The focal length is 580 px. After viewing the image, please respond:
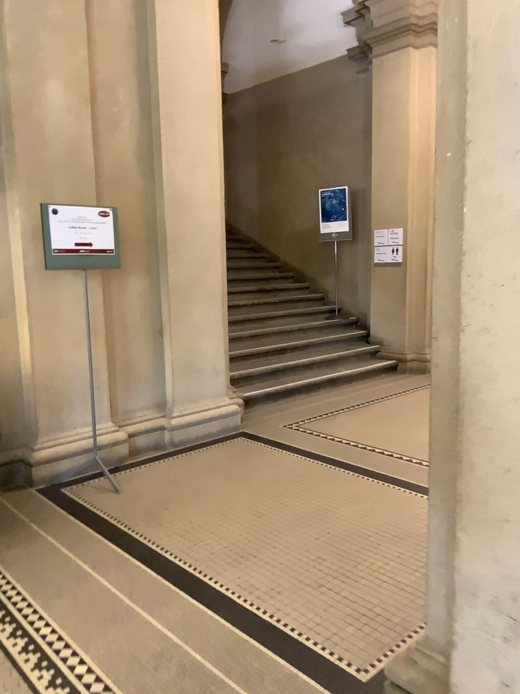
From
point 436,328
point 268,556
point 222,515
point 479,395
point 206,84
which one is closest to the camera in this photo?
point 479,395

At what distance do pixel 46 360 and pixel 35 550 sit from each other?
53.9 inches

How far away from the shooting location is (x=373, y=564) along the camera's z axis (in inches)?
107

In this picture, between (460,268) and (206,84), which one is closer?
(460,268)

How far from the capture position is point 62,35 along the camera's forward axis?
377 cm

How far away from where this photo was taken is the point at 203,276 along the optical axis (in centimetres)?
468

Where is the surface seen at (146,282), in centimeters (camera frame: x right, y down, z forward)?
(-89, -49, 449)

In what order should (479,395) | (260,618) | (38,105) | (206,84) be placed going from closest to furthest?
(479,395) < (260,618) < (38,105) < (206,84)

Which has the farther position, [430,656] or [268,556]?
[268,556]

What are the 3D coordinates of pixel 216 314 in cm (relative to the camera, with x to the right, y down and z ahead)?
(-37, -26, 486)

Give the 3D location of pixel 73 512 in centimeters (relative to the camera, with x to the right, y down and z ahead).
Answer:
(-110, 98, 341)

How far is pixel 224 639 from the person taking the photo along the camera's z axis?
222 cm

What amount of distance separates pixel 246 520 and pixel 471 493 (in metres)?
2.04

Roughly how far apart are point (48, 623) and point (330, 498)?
1.75m

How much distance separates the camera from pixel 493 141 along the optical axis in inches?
49.6

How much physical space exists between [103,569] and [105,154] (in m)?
2.81

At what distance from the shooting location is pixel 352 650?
213 cm

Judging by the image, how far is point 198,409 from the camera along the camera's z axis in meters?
4.78

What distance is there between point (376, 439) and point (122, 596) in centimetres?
264

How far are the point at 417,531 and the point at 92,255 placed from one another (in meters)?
2.55

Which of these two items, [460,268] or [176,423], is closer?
[460,268]

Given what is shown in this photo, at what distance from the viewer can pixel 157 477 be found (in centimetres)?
393

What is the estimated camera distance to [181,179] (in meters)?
4.49
